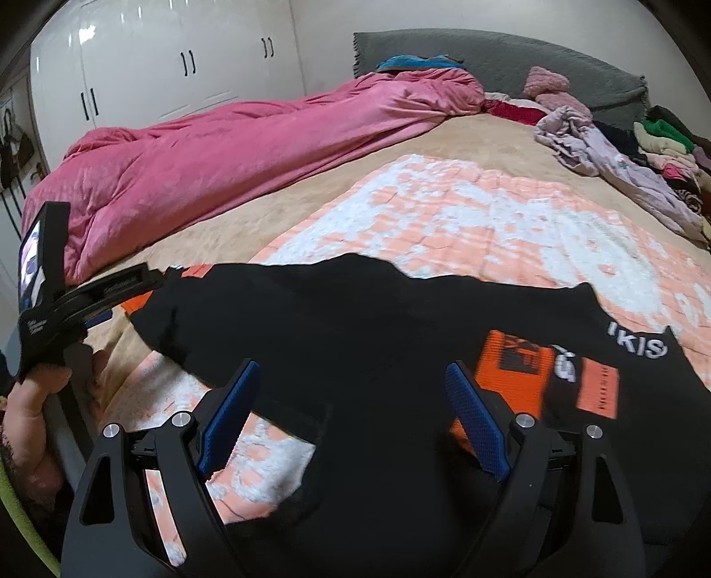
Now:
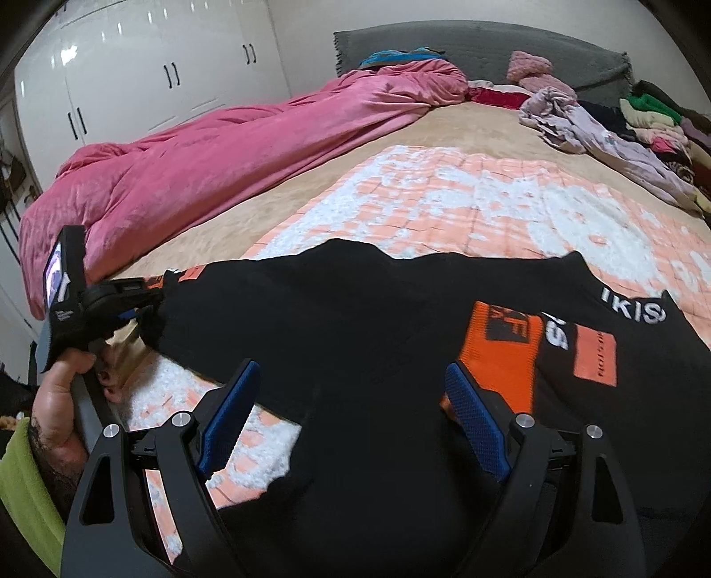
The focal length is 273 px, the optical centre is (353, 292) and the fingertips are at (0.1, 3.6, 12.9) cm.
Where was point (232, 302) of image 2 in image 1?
[240, 307]
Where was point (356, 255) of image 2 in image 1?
[371, 270]
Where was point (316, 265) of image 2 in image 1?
[329, 276]
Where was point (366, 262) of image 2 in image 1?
[380, 277]
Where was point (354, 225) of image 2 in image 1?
[369, 236]
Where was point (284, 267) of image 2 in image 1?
[295, 275]
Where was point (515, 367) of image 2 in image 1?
[524, 398]
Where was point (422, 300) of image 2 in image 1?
[437, 324]
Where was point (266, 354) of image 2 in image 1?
[271, 360]
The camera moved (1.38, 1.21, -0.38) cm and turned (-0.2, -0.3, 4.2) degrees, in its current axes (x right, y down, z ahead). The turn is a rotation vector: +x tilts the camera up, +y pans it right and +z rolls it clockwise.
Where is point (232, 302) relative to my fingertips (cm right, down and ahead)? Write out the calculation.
In image 1: (240, 307)
Lens distortion: too large to triangulate
Estimated depth ≈ 23.7 cm
Right of the camera ≈ -11.3 cm
Down from the camera ≈ 1.0 cm
Offset = (right, down, depth) − fingertips = (-11.3, 1.0, 23.7) − (0.1, 3.6, 12.9) = (-11.4, -2.6, 10.8) cm
If I closed now, would that point be between the fingertips? no
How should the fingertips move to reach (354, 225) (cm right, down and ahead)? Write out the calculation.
In image 1: (369, 236)
Lens distortion: too large to triangulate
Estimated depth ≈ 31.4 cm
Right of the camera ≈ 0.1 cm
Down from the camera ≈ -7.9 cm
Offset = (right, down, depth) − fingertips = (0.1, -7.9, 31.4) − (0.1, 3.6, 12.9) = (0.0, -11.5, 18.5) cm
If I closed now, would that point be between the fingertips? no
